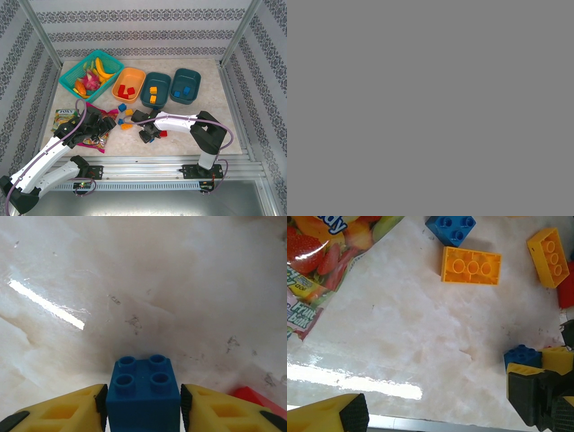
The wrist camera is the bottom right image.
In image space, the end effector points at the candy bags near 305,251 after moving up.
The forward offset of the candy bags near 305,251 from the gripper's fingertips along the gripper's axis is 7.8 centimetres.
To bring the tool in line with the candy bags near 305,251, nudge it left.
